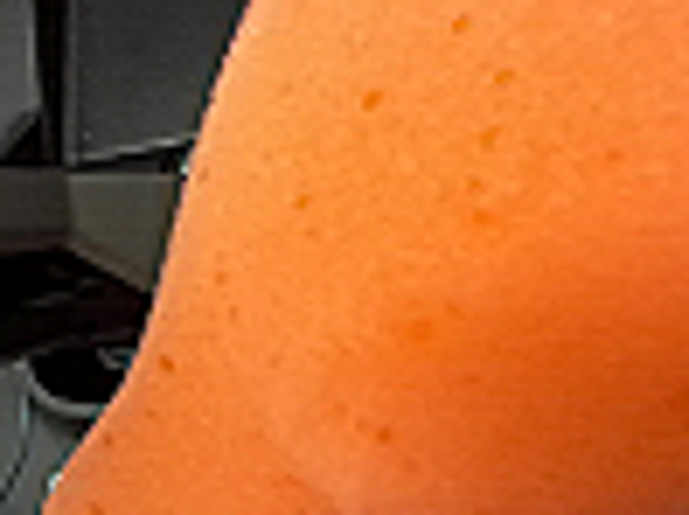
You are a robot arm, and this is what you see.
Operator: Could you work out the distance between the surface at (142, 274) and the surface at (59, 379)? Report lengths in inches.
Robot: That's roughly 7.6in.
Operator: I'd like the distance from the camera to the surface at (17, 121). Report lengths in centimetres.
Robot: About 45.8cm.
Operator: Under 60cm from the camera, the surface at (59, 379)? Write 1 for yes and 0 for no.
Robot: 1
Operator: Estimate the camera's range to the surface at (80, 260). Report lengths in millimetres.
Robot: 274mm.
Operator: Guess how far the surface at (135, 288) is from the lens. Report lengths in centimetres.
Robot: Approximately 29.7cm.
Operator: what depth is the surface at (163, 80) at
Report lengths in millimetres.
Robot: Roughly 464mm.
